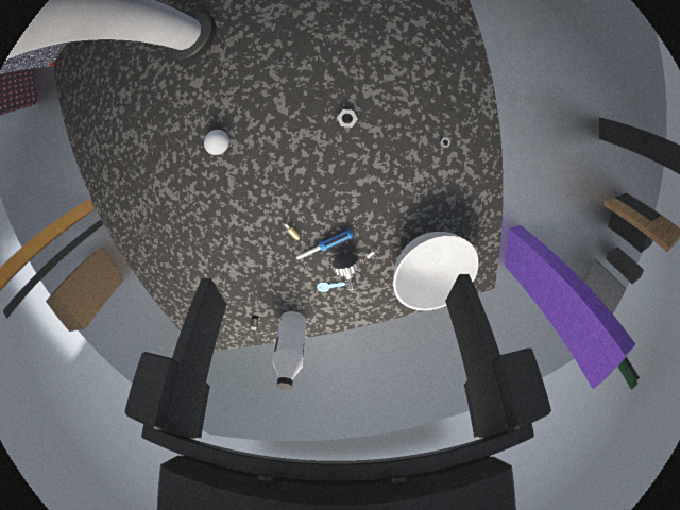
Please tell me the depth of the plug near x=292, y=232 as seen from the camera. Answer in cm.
approx. 40.3 cm
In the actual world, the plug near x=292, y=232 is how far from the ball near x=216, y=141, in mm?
approx. 195 mm
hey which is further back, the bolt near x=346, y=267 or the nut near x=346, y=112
the bolt
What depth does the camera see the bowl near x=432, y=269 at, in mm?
approx. 464 mm
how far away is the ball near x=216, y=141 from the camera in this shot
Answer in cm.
approx. 28.9 cm
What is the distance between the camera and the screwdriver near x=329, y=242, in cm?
approx. 40.8 cm
